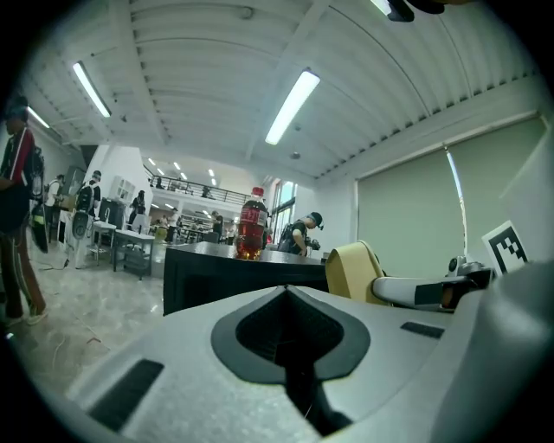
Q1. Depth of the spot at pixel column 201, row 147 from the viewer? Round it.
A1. 7 feet.

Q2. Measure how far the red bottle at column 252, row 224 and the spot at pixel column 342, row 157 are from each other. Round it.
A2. 9 feet.

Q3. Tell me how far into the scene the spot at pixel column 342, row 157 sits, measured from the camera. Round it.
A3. 7 feet.

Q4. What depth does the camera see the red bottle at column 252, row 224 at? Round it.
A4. 1 foot.

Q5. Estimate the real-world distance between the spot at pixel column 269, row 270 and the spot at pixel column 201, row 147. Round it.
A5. 10 feet.

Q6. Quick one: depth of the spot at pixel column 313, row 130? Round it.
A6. 6 feet.

